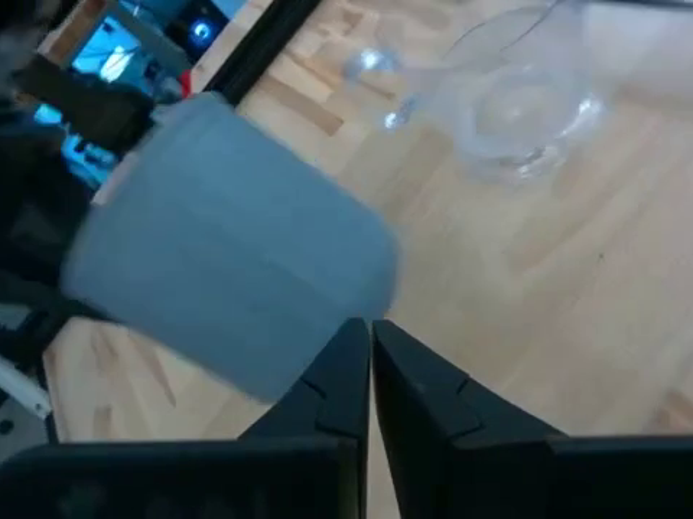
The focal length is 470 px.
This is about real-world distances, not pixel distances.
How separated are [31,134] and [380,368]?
0.138 metres

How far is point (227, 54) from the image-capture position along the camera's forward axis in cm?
72.9

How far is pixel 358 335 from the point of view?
9.4cm

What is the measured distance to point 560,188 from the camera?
0.697 ft

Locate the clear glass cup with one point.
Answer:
[520,100]

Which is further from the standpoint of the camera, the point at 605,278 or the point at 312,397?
the point at 605,278

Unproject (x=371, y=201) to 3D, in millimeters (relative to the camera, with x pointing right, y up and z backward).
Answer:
(14, 33, -268)

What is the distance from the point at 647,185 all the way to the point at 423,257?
0.326 ft

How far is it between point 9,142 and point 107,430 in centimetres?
50.2

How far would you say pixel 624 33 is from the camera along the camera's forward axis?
8.80 inches

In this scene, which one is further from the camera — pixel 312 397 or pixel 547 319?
pixel 547 319

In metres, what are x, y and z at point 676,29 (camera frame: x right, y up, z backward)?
(0.147, 0.103, -0.211)

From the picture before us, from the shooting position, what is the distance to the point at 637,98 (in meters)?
0.209

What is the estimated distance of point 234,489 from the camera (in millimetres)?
35

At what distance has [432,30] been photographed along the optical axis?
0.507 m

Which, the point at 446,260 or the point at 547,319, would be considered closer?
the point at 547,319

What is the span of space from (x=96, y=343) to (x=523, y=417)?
0.677 meters

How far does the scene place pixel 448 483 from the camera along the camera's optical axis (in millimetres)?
63
